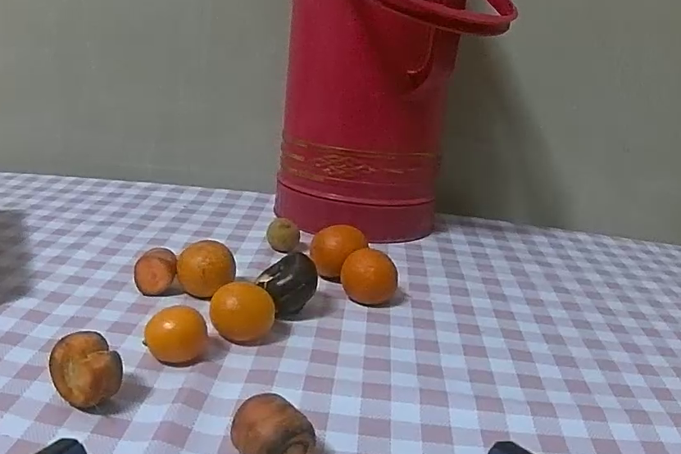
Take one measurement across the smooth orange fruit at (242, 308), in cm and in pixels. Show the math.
Real size ≈ 3.4 cm
Edges: (242, 282), (242, 342)
Size in the image = 342 − 282 = 60 px
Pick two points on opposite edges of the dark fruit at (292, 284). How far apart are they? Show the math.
Real size ≈ 3.2 cm
Edges: (277, 261), (305, 304)
Size in the image = √((305 − 277)² + (304 − 261)²) = 51 px
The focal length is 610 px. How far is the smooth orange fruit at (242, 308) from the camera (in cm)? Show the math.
Depth = focal length × real size / size in the image = 610 × 3.4 / 60 = 34.6 cm
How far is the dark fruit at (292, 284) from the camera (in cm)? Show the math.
Depth = focal length × real size / size in the image = 610 × 3.2 / 51 = 38.3 cm
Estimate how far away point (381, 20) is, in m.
0.441
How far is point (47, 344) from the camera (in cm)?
32.5
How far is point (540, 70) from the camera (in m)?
0.572
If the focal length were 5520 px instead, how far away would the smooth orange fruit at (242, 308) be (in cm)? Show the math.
Depth = focal length × real size / size in the image = 5520 × 3.4 / 60 = 312.8 cm
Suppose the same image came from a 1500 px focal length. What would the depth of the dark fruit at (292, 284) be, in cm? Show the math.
Depth = focal length × real size / size in the image = 1500 × 3.2 / 51 = 94.1 cm
